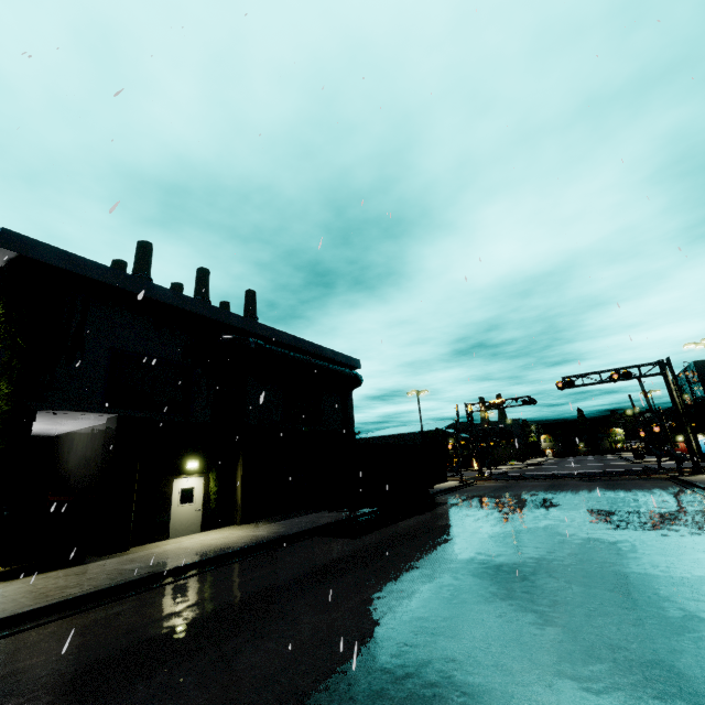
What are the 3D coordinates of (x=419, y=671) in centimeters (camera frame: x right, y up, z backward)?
(92, -441, -487)

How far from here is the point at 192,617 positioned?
7262 mm

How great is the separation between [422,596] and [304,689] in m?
3.62

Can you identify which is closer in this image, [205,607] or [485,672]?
[485,672]

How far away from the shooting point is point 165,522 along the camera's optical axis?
48.6 feet

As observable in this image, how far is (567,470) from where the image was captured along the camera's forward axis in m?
45.4

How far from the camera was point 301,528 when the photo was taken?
1531 cm

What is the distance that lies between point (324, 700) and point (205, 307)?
16.2 m

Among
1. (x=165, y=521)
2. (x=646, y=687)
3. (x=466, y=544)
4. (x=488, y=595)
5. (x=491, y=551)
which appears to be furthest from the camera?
(x=165, y=521)

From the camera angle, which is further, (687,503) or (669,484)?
(669,484)

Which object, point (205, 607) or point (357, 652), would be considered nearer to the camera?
point (357, 652)

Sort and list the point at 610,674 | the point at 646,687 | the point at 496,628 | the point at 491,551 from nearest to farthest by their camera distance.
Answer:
the point at 646,687 → the point at 610,674 → the point at 496,628 → the point at 491,551

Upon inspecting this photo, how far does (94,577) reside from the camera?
9750mm

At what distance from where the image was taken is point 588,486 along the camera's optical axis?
85.6 ft

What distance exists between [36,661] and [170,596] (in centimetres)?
295

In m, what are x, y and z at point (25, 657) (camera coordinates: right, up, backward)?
(-5.63, -5.25, -6.07)

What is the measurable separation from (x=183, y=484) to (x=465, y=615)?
13.5m

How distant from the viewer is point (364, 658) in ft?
17.4

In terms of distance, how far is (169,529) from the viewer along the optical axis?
48.8 feet

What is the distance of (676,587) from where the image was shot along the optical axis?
7.04 metres

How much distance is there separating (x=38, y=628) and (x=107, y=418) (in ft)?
27.4

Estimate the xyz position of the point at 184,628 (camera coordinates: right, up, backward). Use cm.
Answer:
(-322, -530, -677)

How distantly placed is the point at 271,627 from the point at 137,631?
2.65 metres
